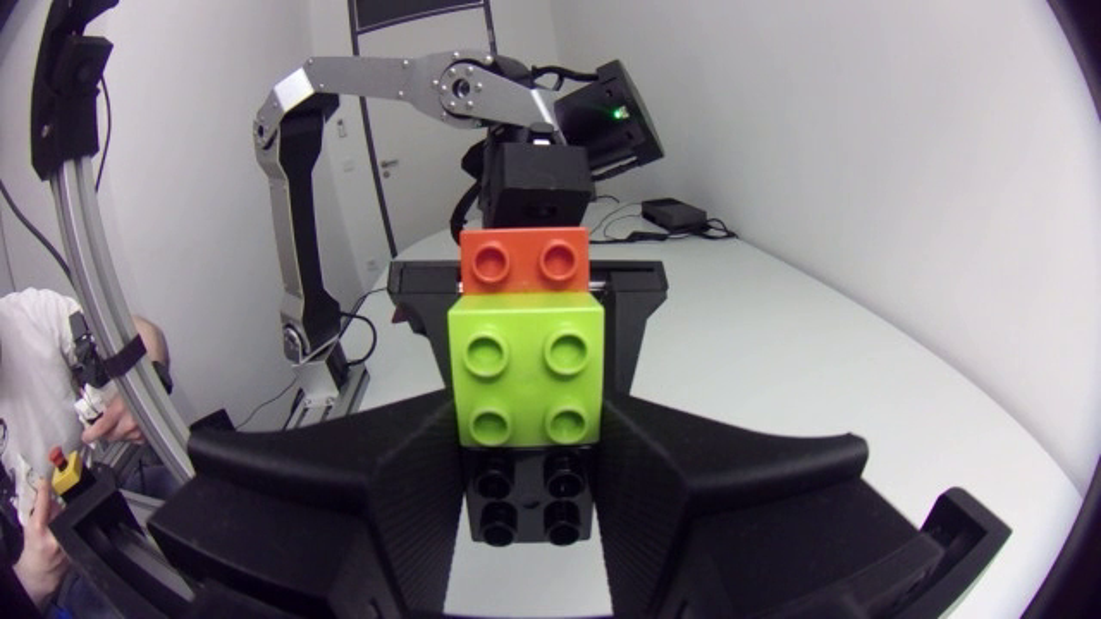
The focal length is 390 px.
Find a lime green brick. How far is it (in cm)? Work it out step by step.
Position in the image: (525, 336)
Endpoints: (453, 369), (602, 369)
Span in the image = 602 - 453 = 149 px
Actual span ~ 3.4 cm
Distance from the camera = focal length * actual span / span in the image = 390 * 3.4 / 149 = 8.9 cm
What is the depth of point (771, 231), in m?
0.819
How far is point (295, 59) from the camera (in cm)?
186.7
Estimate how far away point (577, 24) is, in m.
1.822
